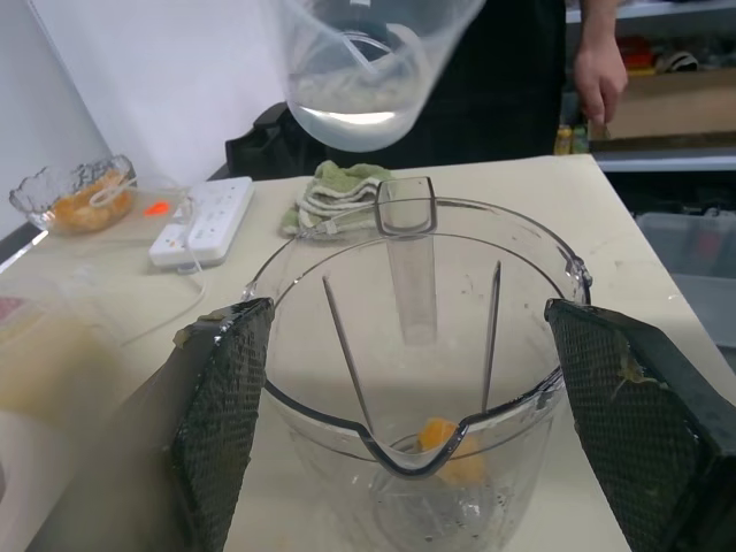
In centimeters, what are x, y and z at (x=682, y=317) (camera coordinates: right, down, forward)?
(25.5, 3.5, 37.4)

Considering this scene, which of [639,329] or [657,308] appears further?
[657,308]

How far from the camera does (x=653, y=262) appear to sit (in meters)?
0.436

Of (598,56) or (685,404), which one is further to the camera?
(598,56)

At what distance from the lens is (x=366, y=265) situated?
0.231 metres

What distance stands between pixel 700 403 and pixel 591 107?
0.767m

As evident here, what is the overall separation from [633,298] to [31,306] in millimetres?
499

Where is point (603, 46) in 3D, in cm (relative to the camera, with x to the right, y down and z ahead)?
(34.4, -34.5, 68.0)

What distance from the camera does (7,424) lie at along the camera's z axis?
33.9cm

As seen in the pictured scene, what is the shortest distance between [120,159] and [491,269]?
0.689m

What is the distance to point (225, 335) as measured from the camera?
0.076m

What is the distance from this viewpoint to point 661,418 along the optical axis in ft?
0.210

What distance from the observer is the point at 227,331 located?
0.253 ft

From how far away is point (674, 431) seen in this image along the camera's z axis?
0.202 feet

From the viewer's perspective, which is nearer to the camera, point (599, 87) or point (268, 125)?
point (599, 87)

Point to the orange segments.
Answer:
[438,434]

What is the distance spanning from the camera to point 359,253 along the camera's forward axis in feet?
0.747

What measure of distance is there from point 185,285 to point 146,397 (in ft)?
1.568
